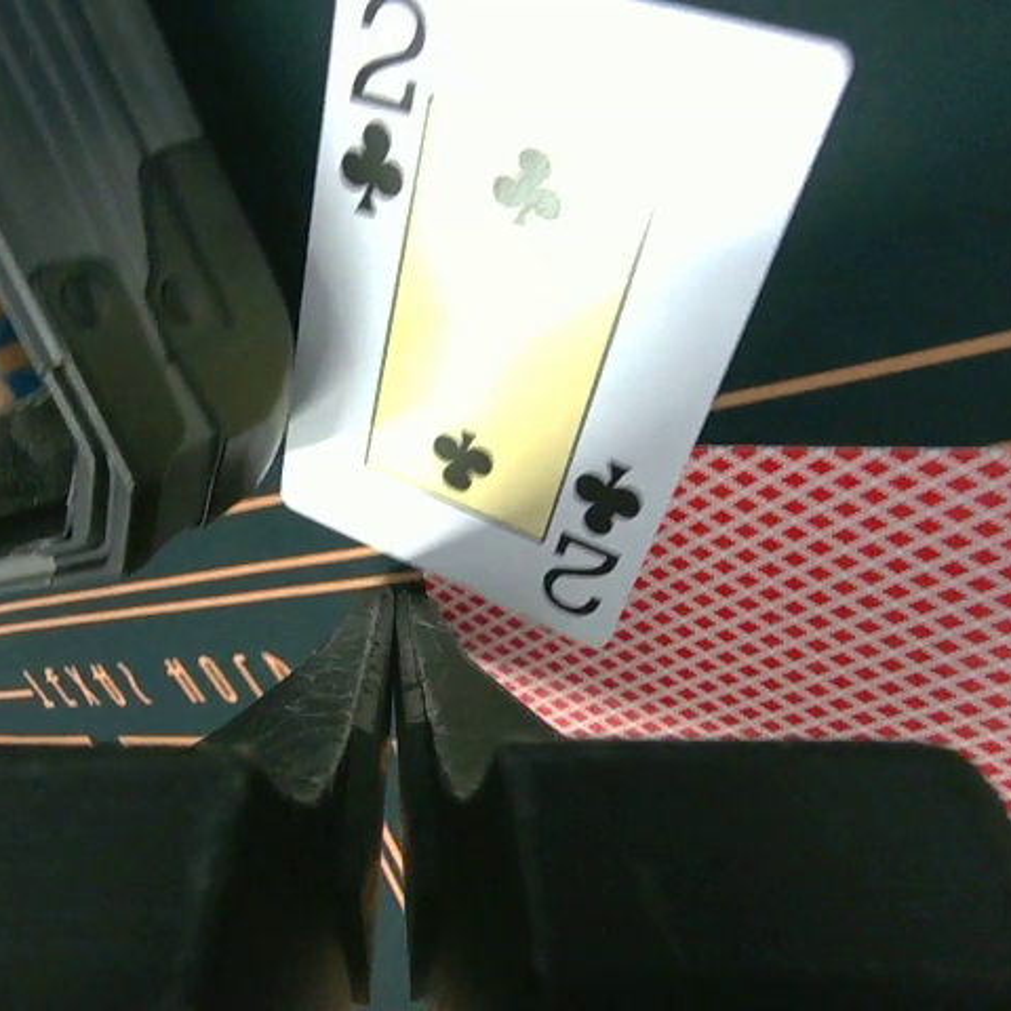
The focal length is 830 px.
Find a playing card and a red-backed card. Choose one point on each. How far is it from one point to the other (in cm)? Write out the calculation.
Playing card: at (536, 211), depth ~ 10.9 cm
Red-backed card: at (854, 595), depth ~ 11.2 cm
Difference across the image ~ 6.7 cm
Depth difference = 11.2 - 10.9 = 0.3 cm
Straight-line distance = sqrt(difference across the image**2 + depth difference**2) = sqrt(6.7**2 + 0.3**2) = 6.7 cm
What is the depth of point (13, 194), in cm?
8.9
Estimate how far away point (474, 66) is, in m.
0.104
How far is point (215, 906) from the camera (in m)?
0.036
